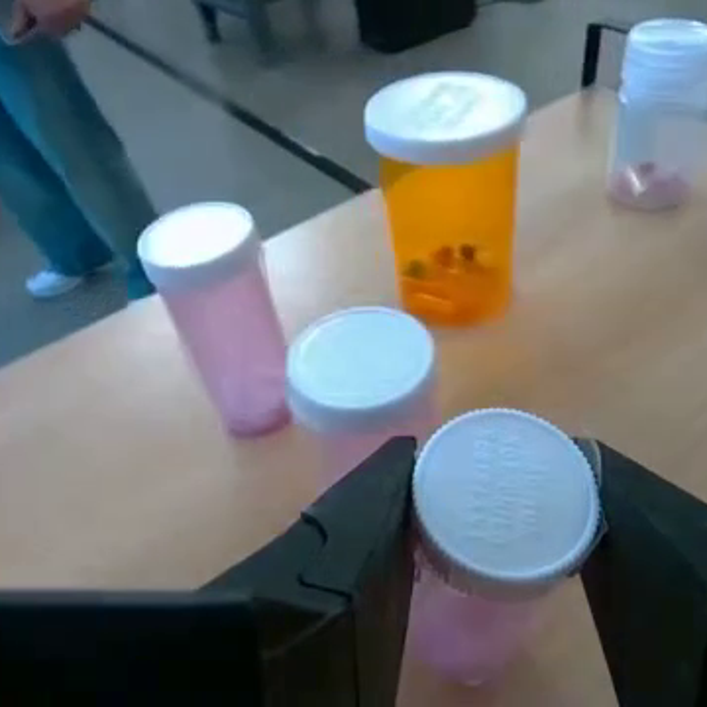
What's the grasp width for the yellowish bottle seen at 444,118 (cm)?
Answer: 3.8 cm
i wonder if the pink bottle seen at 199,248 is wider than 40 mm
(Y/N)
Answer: N
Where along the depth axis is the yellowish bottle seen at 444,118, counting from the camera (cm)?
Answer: 17.1 cm
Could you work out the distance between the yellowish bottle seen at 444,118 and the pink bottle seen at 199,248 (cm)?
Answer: 7.3 cm
